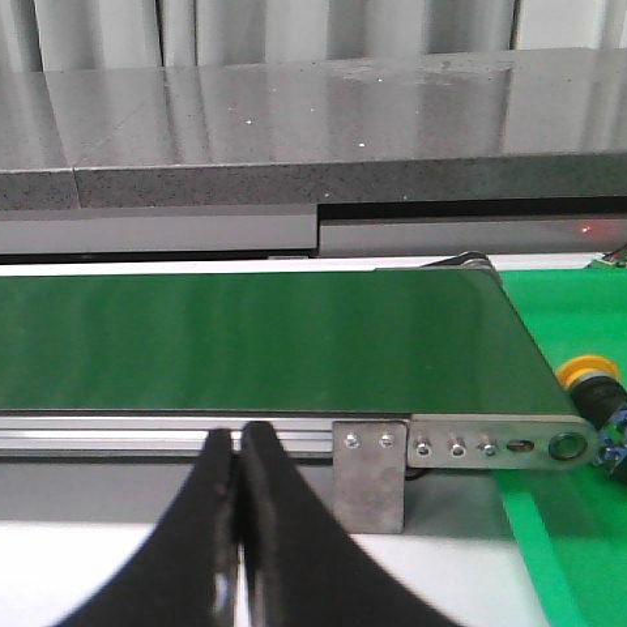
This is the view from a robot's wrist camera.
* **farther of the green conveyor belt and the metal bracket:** green conveyor belt
